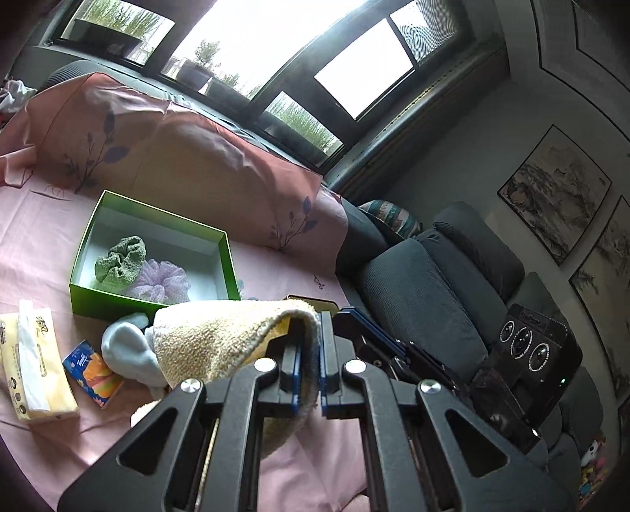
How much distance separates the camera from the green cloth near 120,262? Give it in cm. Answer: Roughly 28.6 cm from the viewpoint.
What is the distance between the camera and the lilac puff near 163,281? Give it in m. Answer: The lilac puff near 163,281 sits about 0.326 m away.
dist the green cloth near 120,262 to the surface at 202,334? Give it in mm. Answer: Approximately 313 mm.
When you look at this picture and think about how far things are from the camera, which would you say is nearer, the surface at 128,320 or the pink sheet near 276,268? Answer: The surface at 128,320, by the look of it.
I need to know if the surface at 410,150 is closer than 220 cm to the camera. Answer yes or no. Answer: Yes
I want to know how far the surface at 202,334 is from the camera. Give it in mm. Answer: About 102 mm from the camera.
